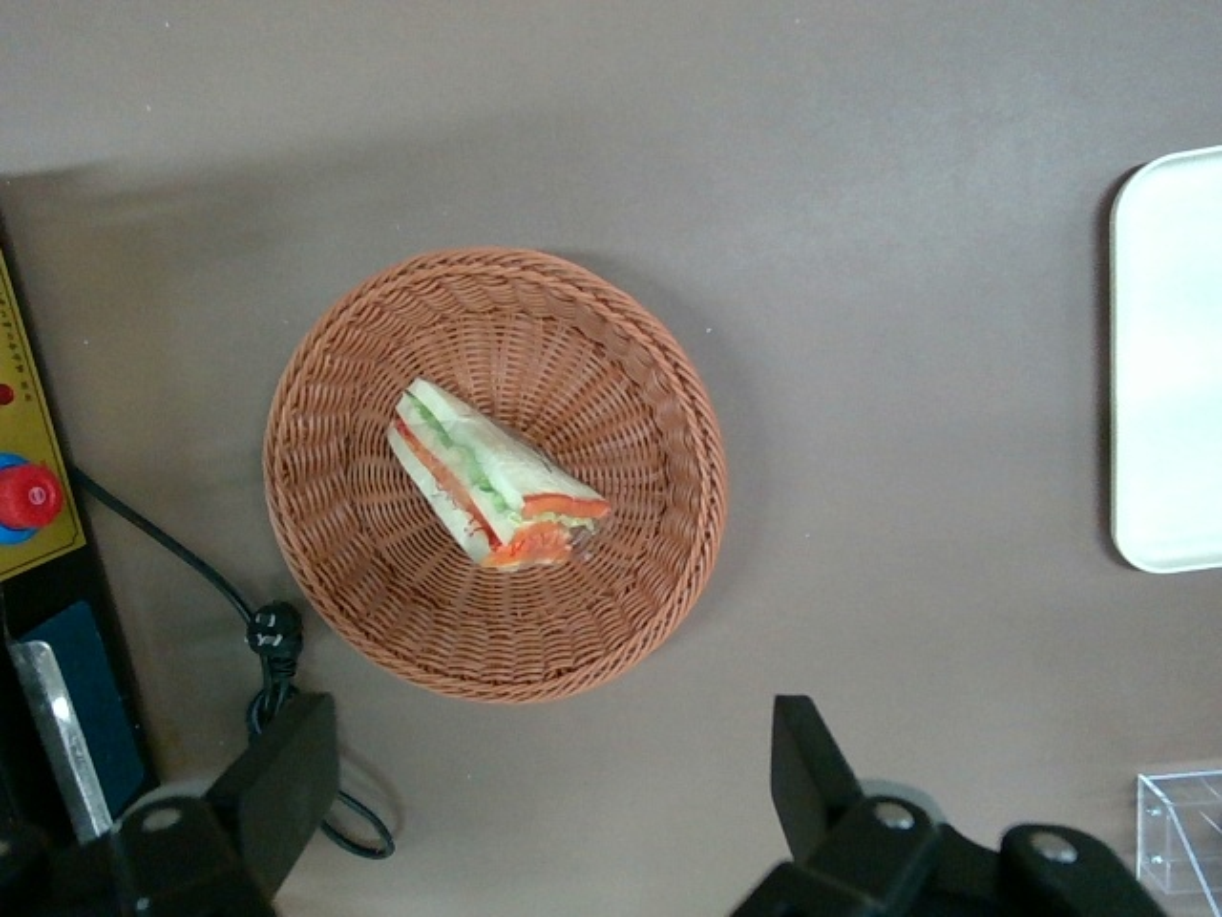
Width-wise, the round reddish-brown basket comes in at 29.2 centimeters.
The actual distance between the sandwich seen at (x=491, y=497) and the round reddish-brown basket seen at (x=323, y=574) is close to 16.7 centimeters.
